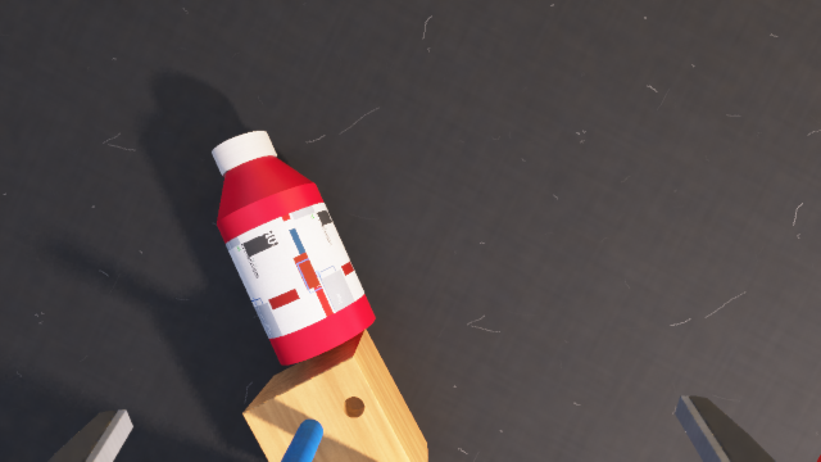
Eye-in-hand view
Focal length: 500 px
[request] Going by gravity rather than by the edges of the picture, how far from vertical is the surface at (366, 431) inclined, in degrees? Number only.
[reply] 90
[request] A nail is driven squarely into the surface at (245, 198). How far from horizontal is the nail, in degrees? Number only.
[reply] 58
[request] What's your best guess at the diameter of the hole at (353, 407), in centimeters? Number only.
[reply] 1
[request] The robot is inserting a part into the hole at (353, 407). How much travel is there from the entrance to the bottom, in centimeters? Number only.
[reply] 1
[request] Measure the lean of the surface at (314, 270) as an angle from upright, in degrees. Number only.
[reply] 58
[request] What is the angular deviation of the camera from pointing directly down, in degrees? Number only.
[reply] 3
